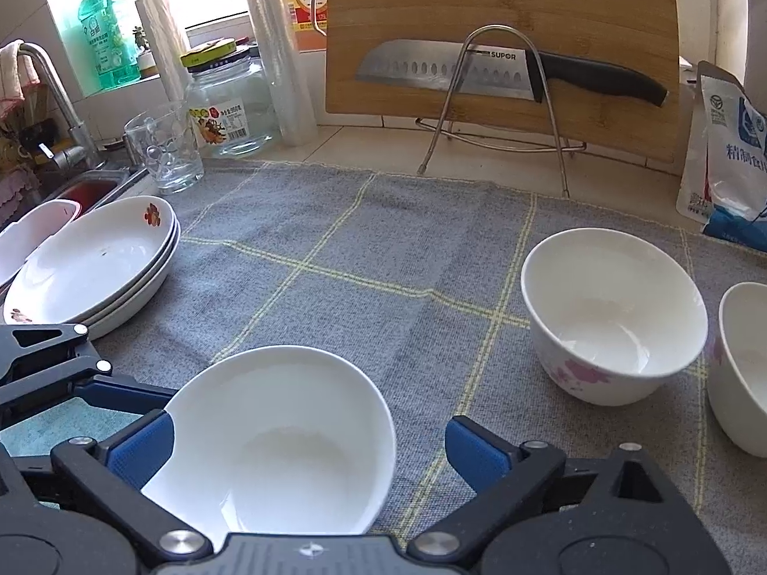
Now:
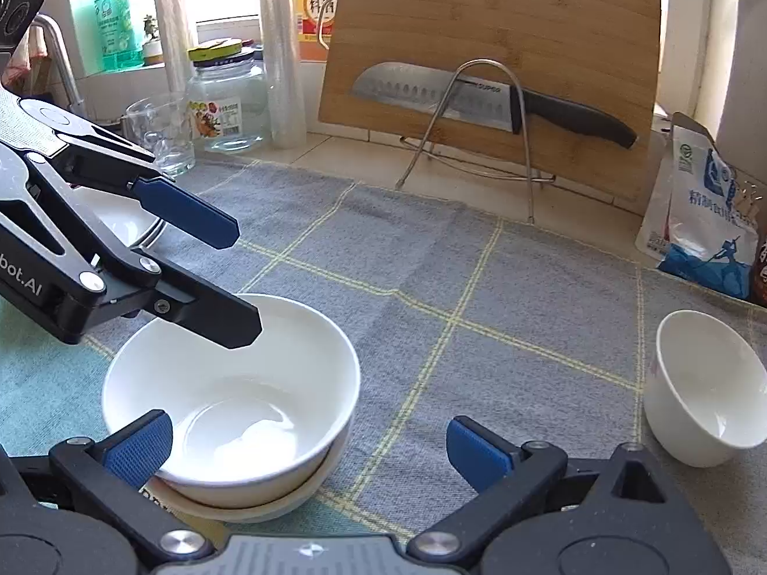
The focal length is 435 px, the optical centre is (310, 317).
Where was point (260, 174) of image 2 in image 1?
[272, 176]
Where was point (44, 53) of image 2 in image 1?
[36, 81]
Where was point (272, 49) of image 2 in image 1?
[267, 44]
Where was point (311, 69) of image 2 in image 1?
[311, 59]
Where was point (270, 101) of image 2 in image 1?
[274, 98]
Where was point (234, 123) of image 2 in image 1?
[239, 125]
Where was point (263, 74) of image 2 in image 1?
[262, 70]
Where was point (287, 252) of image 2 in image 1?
[309, 258]
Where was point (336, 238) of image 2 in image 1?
[360, 237]
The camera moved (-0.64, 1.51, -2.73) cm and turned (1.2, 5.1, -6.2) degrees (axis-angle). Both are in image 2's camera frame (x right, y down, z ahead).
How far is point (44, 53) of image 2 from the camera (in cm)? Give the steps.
In image 1: (36, 81)
Lens distortion: too large to triangulate
Estimated depth ~ 55.9 cm
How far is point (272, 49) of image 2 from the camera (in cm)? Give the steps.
In image 1: (267, 44)
Lens distortion: too large to triangulate
Estimated depth ~ 45.2 cm
